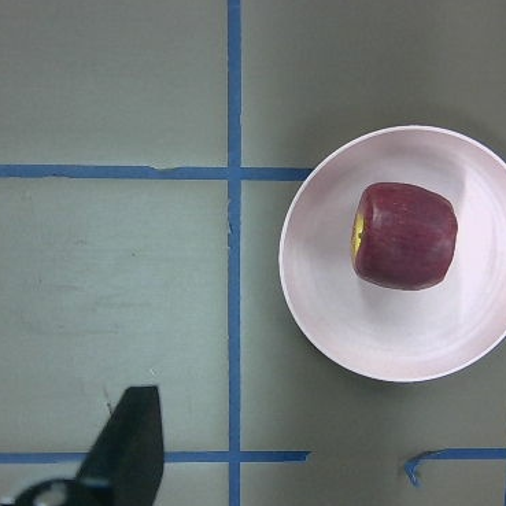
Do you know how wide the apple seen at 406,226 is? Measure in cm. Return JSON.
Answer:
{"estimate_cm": 7.3}
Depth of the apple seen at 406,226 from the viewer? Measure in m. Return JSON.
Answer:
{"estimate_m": 0.429}
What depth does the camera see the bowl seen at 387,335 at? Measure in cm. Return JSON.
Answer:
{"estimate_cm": 52.0}
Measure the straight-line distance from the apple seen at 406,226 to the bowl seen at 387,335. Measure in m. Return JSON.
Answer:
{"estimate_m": 0.125}
